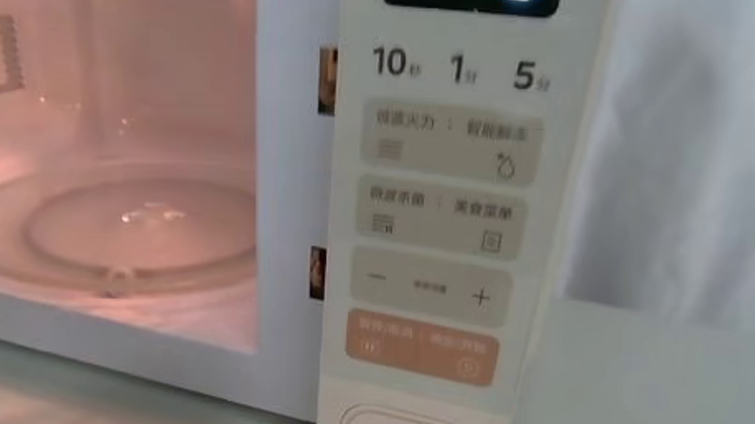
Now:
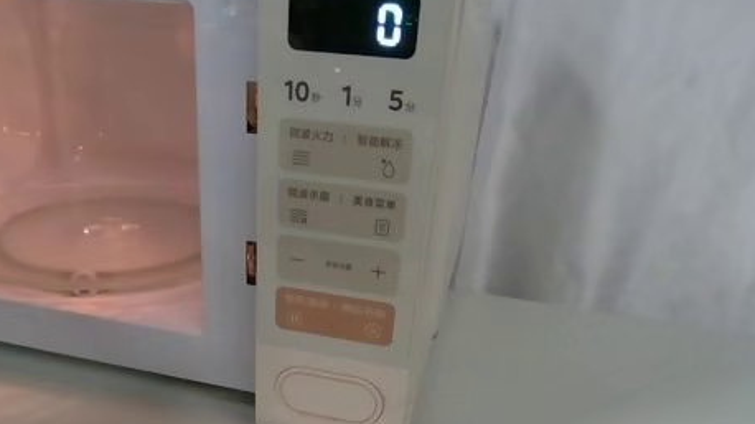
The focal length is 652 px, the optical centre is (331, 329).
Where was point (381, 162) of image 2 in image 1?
[497, 157]
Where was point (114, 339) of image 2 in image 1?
[152, 351]
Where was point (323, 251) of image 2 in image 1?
[412, 268]
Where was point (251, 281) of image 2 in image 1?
[316, 295]
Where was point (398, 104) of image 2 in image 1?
[526, 81]
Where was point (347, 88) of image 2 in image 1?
[457, 58]
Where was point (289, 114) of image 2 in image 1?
[377, 92]
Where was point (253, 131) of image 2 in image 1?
[327, 111]
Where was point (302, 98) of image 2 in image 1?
[396, 70]
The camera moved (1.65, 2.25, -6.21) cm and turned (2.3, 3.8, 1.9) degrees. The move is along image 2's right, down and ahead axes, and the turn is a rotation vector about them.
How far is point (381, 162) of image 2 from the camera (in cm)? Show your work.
Match in image 1: (497, 157)
Lens distortion: small
With the camera's turn undone = (497, 157) rotated by (-2.3, -3.8, -1.9) degrees = (445, 182)
Parallax in x = 445 - 381 = 64 px
Pixels from centre = 445 - 331 = 114 px
Depth = (focal length * move right - pixels from centre * move ahead) / parallax = (652 * 1.65 - 114 * (-6.21)) / 64 = (1075.8 - (-707.94)) / 64 = 1783.74 / 64 = 27.9 cm
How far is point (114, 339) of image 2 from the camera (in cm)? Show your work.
Match in image 1: (152, 351)
Lens distortion: small
With the camera's turn undone = (152, 351) rotated by (-2.3, -3.8, -1.9) degrees = (105, 385)
Parallax in y = 385 - 339 = 46 px
Pixels from centre = 385 - 329 = 56 px
Depth = (focal length * move down - pixels from centre * move ahead) / parallax = (652 * 2.25 - 56 * (-6.21)) / 46 = (1467 - (-347.76)) / 46 = 1814.76 / 46 = 39.5 cm
